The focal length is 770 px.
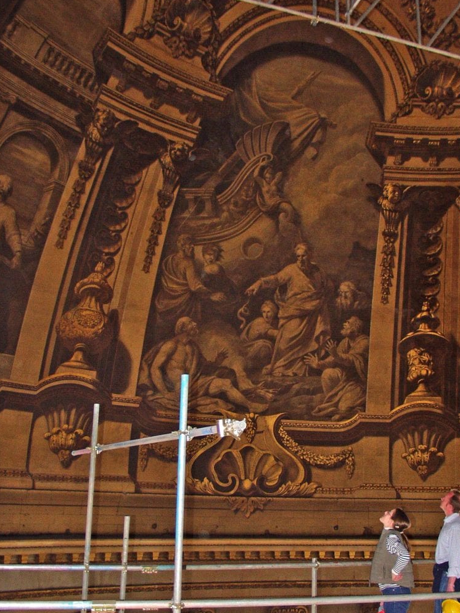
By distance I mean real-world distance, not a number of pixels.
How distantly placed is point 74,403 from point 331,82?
21.6 ft

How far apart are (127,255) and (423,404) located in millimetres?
5407

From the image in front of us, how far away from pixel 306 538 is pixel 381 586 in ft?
19.6

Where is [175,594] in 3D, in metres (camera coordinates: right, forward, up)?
(-0.36, 5.02, -1.88)

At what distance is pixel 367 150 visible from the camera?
13.0m

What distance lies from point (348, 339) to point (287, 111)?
154 inches

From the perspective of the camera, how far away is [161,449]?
38.6ft

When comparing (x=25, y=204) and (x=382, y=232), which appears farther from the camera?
(x=382, y=232)

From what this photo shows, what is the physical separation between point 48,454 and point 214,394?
110 inches

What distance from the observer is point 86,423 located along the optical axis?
11219mm

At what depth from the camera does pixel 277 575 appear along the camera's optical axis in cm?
1188

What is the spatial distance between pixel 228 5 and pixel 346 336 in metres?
5.55

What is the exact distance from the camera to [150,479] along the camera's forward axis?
1165cm

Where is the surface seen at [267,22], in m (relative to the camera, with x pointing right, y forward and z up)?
(0.59, 12.11, 4.40)

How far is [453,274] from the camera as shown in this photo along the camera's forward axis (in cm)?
1313

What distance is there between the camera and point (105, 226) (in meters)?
11.8

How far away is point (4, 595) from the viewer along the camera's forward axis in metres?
10.0

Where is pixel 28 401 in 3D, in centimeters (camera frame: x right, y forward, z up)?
(-282, 1091, -134)

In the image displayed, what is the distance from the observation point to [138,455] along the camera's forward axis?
11.7 m

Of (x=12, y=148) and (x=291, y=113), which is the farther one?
(x=291, y=113)

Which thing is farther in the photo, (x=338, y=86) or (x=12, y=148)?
(x=338, y=86)
